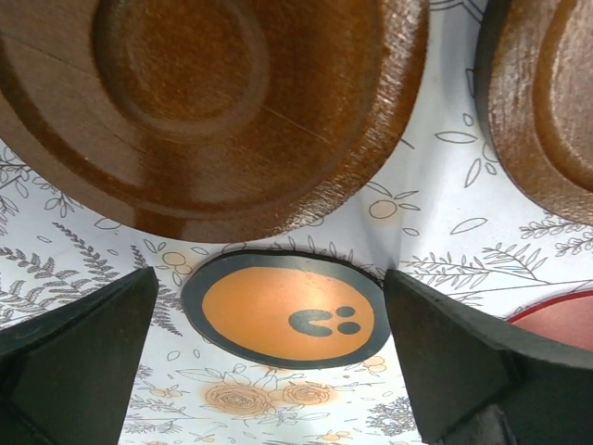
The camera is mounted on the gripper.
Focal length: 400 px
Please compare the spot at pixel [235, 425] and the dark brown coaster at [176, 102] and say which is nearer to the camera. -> dark brown coaster at [176, 102]
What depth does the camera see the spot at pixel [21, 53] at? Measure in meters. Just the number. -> 0.088
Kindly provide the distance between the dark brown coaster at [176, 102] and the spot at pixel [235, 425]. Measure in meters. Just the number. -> 0.230
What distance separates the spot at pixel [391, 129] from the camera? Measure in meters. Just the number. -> 0.100
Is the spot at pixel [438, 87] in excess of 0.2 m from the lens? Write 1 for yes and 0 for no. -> 0
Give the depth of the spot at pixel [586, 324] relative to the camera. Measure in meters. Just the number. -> 0.165
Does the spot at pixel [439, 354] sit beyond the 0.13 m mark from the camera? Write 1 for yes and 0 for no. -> 0
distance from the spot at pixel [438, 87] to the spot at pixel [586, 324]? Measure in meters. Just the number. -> 0.127
